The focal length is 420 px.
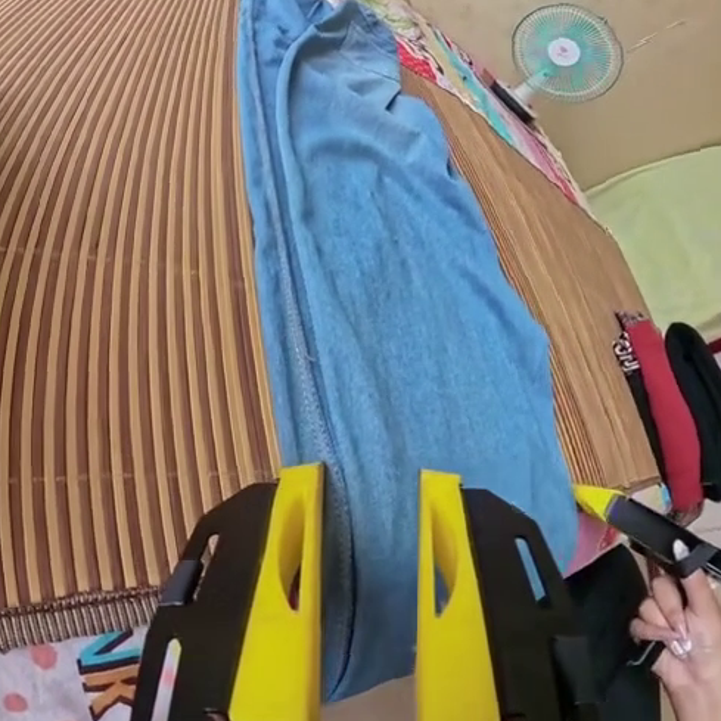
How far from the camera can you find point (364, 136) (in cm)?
45.5

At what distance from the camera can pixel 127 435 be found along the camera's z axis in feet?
0.558

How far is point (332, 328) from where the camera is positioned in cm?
27.1

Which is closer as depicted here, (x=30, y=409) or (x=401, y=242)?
(x=30, y=409)

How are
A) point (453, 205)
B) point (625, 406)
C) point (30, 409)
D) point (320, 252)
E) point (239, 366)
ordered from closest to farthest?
point (30, 409) → point (239, 366) → point (320, 252) → point (453, 205) → point (625, 406)

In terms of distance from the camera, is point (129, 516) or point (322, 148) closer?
point (129, 516)

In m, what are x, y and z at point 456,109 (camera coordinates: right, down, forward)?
(0.203, -0.582, 0.882)

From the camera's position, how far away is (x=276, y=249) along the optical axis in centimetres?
28.5

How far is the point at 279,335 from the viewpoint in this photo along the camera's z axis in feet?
0.821

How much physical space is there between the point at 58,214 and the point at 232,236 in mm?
111

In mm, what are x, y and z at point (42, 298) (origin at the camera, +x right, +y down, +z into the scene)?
(-154, -40, 175)

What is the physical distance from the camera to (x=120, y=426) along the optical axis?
170 mm

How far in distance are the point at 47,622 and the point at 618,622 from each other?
63.0 cm

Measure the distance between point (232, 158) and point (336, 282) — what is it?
0.137 metres

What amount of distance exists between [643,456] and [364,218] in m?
0.717

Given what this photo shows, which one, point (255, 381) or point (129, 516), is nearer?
point (129, 516)

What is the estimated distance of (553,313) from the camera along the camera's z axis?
0.644 metres

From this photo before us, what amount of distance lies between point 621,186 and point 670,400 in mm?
2051

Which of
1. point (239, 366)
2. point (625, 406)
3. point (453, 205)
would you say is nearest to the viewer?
point (239, 366)

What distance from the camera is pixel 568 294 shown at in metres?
0.755

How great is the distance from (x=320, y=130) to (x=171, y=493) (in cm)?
38.0

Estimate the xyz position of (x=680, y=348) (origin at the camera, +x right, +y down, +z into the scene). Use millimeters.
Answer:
(727, -74, 811)

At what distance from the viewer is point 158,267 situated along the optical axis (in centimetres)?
22.7
